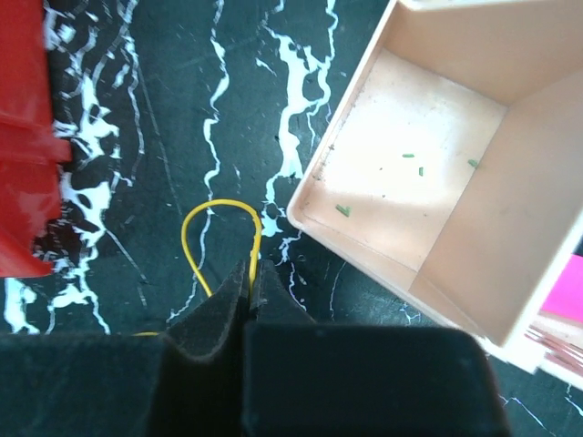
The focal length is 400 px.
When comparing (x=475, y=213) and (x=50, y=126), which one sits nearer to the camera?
(x=475, y=213)

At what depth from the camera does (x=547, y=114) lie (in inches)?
4.95

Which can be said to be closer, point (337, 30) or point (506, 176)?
point (506, 176)

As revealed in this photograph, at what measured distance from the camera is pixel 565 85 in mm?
123

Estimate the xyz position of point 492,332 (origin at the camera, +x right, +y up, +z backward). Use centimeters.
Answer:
(4.8, -2.7, -9.6)

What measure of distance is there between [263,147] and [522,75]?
0.337 ft

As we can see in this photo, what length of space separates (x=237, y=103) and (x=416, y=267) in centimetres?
10.9

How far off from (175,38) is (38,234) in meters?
0.119

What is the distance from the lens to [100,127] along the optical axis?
0.188 m

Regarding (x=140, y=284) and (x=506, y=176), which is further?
(x=140, y=284)

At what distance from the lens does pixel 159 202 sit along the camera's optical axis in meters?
0.187

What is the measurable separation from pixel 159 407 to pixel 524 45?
0.137 metres

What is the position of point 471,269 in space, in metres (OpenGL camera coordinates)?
(0.055, -0.016, -0.124)

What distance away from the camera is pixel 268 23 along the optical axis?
0.178 m

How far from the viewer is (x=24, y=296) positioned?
7.77 inches

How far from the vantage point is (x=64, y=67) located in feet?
0.618

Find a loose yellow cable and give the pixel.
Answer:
(222, 203)

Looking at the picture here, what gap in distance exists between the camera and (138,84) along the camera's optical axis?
0.185 m
